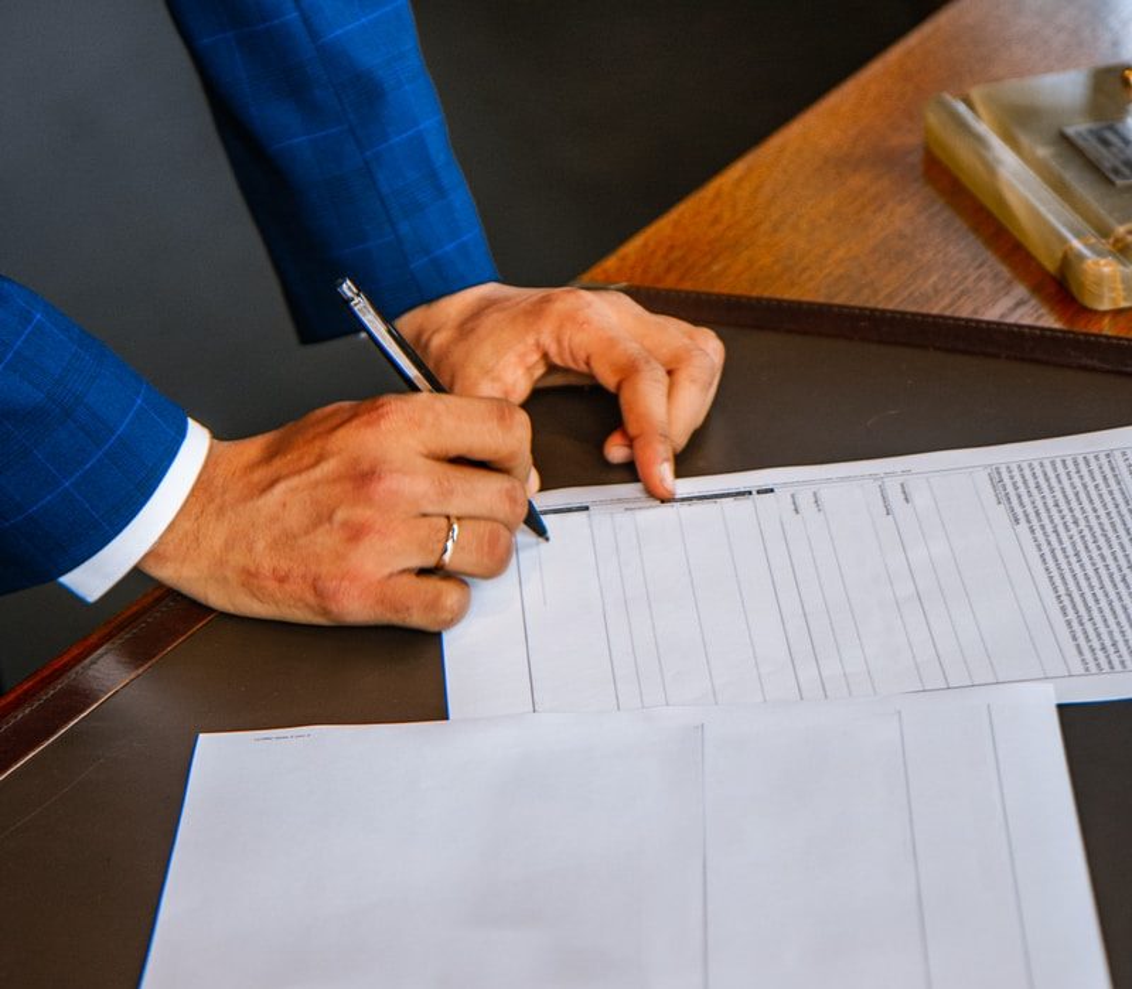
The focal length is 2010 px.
The real width of the pen at x=412, y=367 is roughly 0.9 centimeters.
The white shirt cuff appears at a camera distance of 66.5 centimeters.
The z-distance from the camera to the pen at x=412, y=367 is 66.8 centimeters.
The distance of the pen at x=412, y=367 from the white shirt cuff at x=143, y=521 is about 10.2 centimeters.
